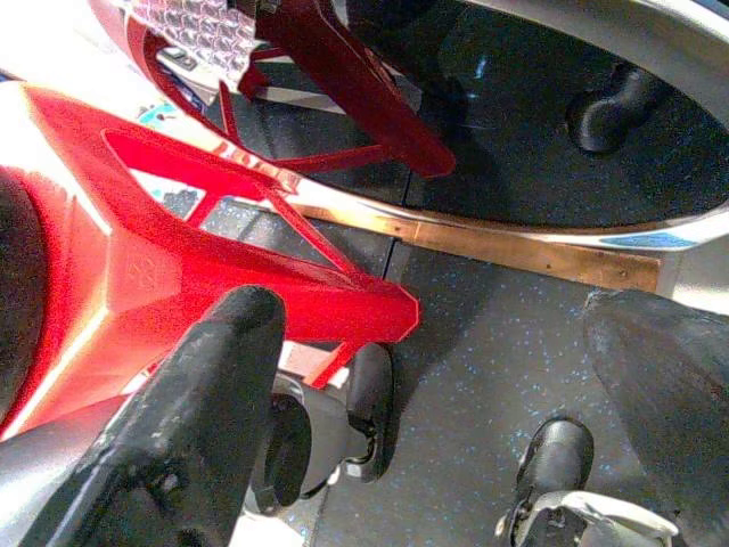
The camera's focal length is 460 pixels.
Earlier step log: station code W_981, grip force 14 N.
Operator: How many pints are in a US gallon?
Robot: 8 pints
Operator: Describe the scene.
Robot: Dark gripper parts reach in over a dark floor with blue and white speckles. A bright red frame with angled struts stands on the left, and a curved, shiny reflective surface with a pale rim is at the top. A copper-coloured strip runs along the floor beside it.
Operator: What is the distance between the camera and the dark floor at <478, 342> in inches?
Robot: 24.8in
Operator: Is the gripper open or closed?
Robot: It's open.
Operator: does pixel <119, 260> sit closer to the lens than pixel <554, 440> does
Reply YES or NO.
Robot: YES
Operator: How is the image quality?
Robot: Grainy, with overexposed bright areas.
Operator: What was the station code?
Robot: The station code was W_981.
